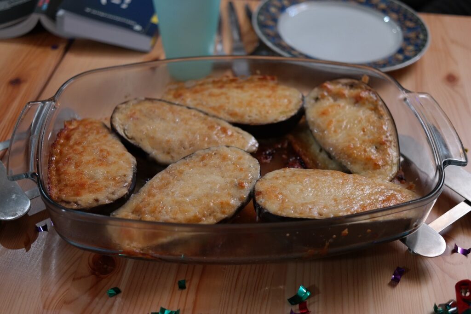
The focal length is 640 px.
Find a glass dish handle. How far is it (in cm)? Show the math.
Location: (26, 141)
Opposite edges: (15, 180), (37, 101)
Apparent size = sqrt((37 - 15)^2 + (180 - 101)^2) = 82 px
Real size: about 7.0 cm
Distance from the camera = focal length * real size / apparent size = 640 * 7.0 / 82 = 54.6 cm
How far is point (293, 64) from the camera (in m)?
0.67
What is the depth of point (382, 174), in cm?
56.3
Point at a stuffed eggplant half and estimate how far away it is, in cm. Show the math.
Location: (322, 194)
Opposite edges: (255, 196), (414, 193)
Apparent size = sqrt((414 - 255)^2 + (196 - 193)^2) = 159 px
Real size: about 13.2 cm
Distance from the camera = focal length * real size / apparent size = 640 * 13.2 / 159 = 53.1 cm
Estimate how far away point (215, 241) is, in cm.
49.6
